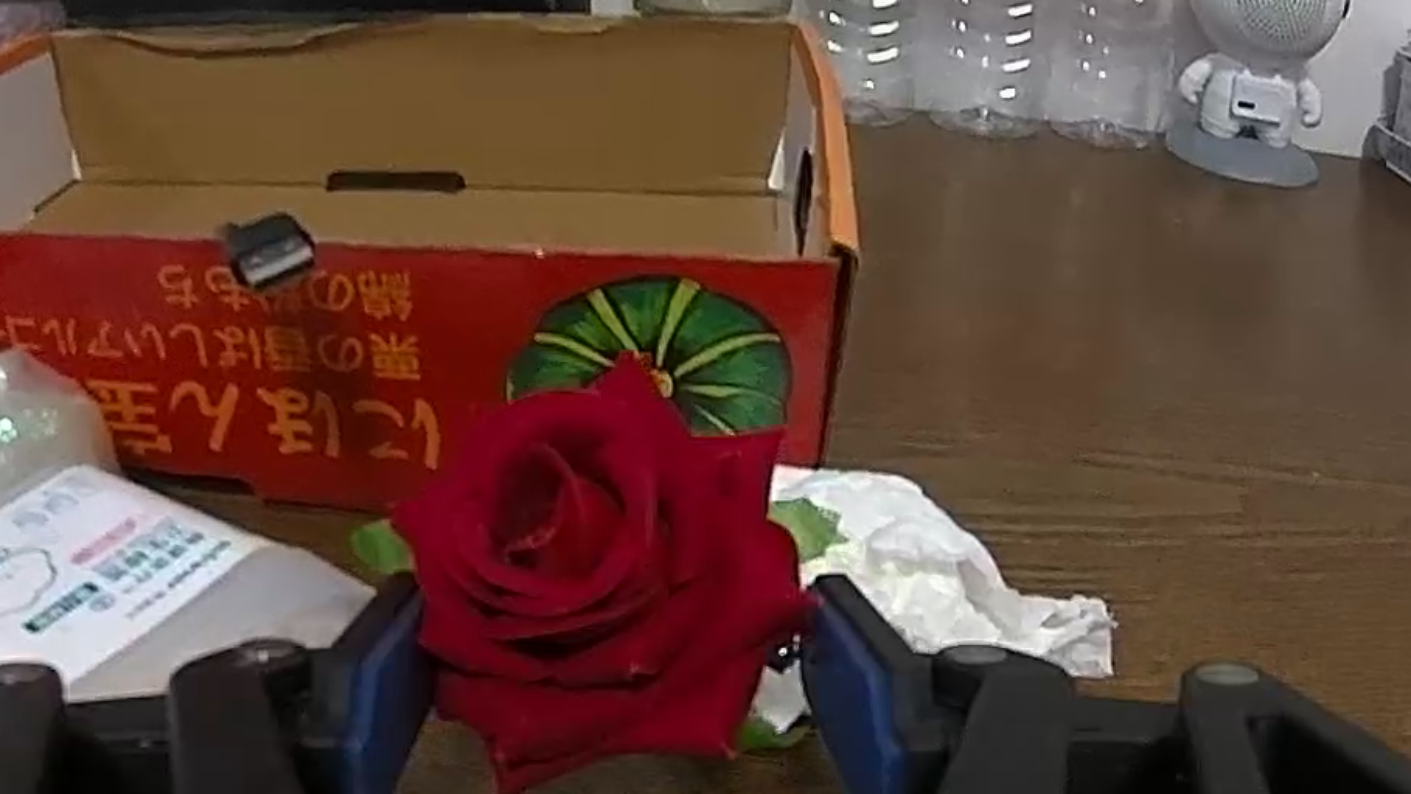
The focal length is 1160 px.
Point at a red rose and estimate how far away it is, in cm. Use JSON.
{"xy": [603, 563], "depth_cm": 12.2}
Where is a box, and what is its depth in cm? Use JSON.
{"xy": [526, 205], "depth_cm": 44.2}
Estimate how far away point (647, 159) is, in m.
0.447
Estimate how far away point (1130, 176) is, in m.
0.497
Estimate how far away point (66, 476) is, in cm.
20.4
